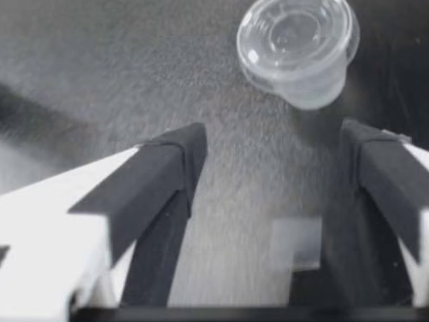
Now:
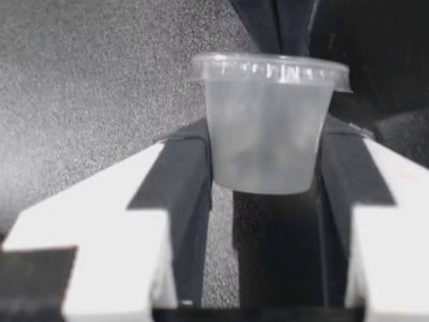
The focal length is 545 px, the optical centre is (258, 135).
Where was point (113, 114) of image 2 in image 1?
[190, 53]
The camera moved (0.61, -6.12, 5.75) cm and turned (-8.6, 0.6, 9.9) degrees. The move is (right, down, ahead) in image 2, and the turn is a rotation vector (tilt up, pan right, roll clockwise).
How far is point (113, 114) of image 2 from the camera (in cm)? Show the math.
In image 1: (190, 53)
Lens distortion: small
Corrected for the turn = (190, 53) rotated by (8.6, -0.6, -9.9) degrees = (161, -19)
Parallax in y = -19 - 114 = -133 px
Pixels from centre = -19 - 135 = -154 px
Depth = (focal length * move down - pixels from centre * move ahead) / parallax = (545 * (-6.12) - (-154) * 5.75) / (-133) = (-3335.4 - (-885.5)) / (-133) = -2449.9 / (-133) = 18.4 cm
